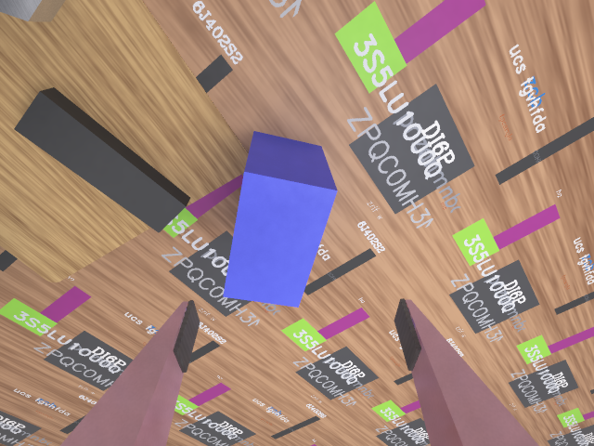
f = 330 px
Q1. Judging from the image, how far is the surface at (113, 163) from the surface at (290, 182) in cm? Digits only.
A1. 13.2

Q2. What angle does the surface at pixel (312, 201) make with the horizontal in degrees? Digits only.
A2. 0

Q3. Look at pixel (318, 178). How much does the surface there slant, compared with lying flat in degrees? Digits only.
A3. 90

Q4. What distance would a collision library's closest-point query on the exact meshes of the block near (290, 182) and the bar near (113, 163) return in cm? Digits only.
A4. 3.8

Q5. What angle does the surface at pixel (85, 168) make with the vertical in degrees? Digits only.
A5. 90

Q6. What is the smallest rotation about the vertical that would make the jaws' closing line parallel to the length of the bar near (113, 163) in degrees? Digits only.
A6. 48

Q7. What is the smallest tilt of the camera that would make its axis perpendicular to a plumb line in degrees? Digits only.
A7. 59

